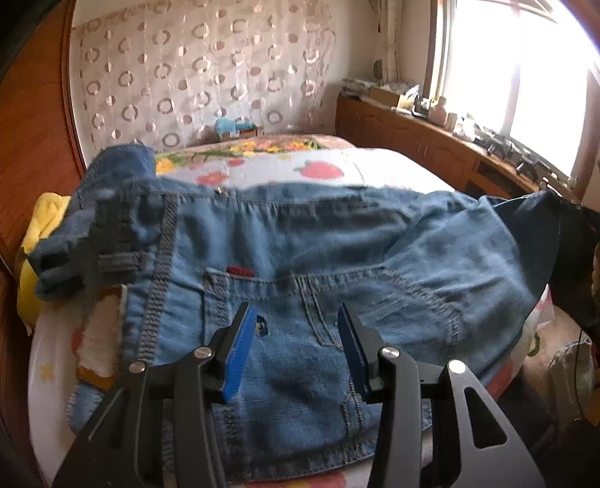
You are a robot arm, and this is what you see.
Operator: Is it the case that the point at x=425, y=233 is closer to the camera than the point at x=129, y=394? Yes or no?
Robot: no
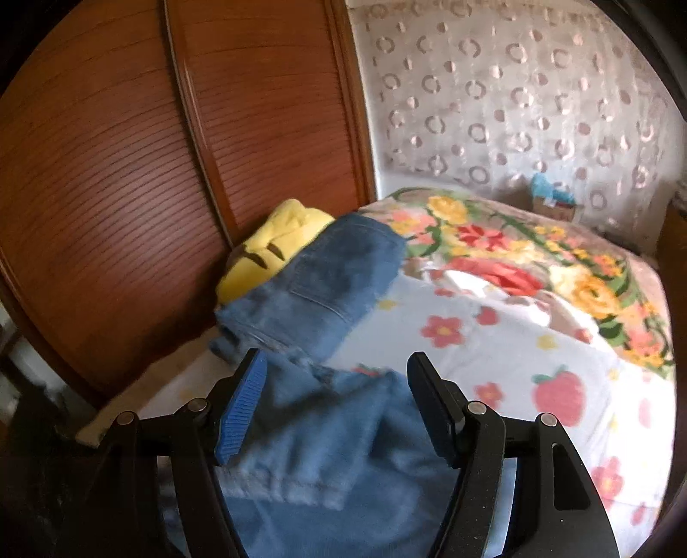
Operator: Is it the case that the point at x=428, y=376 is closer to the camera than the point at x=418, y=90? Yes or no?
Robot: yes
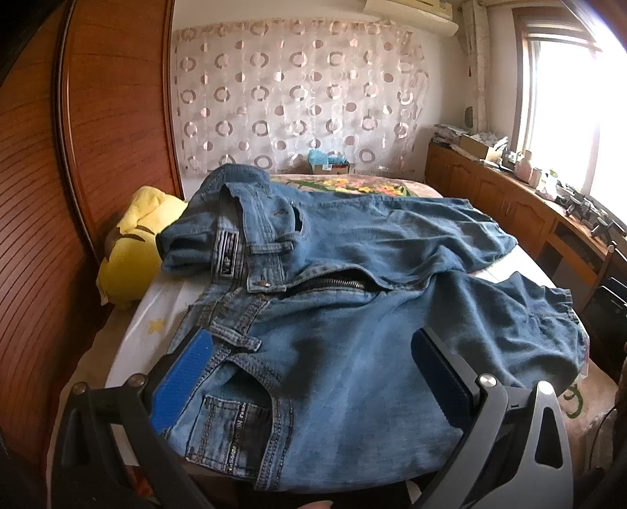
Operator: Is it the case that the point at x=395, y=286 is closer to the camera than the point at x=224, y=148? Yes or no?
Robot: yes
